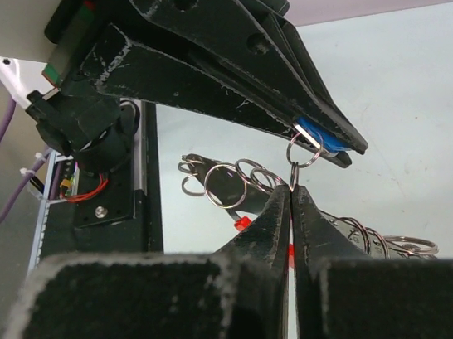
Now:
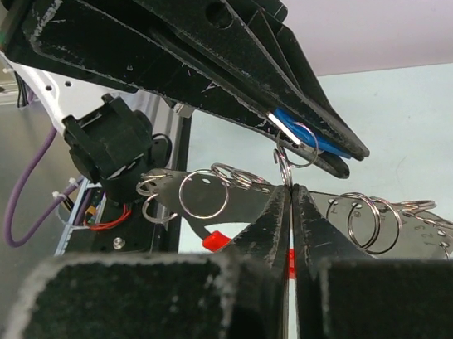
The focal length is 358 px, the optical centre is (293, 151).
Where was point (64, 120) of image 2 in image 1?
[29, 96]
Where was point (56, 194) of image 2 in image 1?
[24, 170]
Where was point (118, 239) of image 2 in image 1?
[99, 208]
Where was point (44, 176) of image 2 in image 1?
[6, 153]
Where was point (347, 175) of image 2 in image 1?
moved
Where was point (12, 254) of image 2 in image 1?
out of view
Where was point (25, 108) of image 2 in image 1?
out of view
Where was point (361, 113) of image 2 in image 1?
[324, 65]
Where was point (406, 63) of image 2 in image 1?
[364, 11]
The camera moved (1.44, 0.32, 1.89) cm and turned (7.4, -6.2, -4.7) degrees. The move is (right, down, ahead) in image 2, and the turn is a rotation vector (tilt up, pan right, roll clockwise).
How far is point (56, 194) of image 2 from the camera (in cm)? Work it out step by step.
Match in image 1: (24, 170)
Lens distortion: small
Without the rotation = (24, 170) rotated by (-7.4, 6.2, 4.7) degrees = (75, 194)
Disparity in x = 75 − 56 = 19 px
Pixels from centre = 75 − 293 = -218 px
Depth = (focal length × move right − pixels from centre × move ahead) / disparity = (358 × 1.44 − (-218) × 1.89) / 19 = (515.52 − (-412.02)) / 19 = 927.54 / 19 = 48.8 cm
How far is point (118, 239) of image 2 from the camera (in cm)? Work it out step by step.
Match in image 1: (99, 208)
Lens distortion: small
Without the rotation = (99, 208) rotated by (-7.4, 6.2, 4.7) degrees = (137, 238)
Disparity in x = 137 − 118 = 19 px
Pixels from centre = 137 − 293 = -156 px
Depth = (focal length × move right − pixels from centre × move ahead) / disparity = (358 × 1.44 − (-156) × 1.89) / 19 = (515.52 − (-294.84)) / 19 = 810.36 / 19 = 42.7 cm
